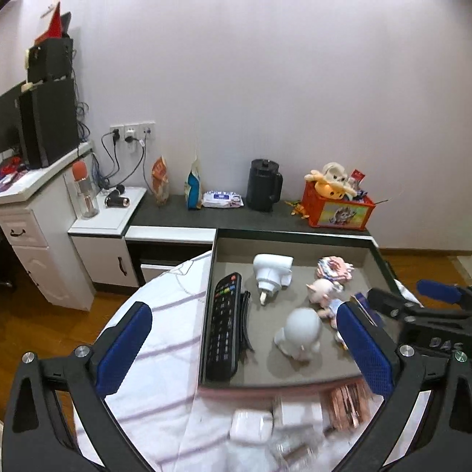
Assuming they are the same real size, which would fill less of this camera's frame, the black remote seen at x=226, y=307 or the black kettle seen at x=264, y=182? The black kettle
If the camera's view of one object were obstructed by the other after lining them up, which would be doing the obstructing, the black remote seen at x=226, y=307 or the black kettle seen at x=264, y=182? The black remote
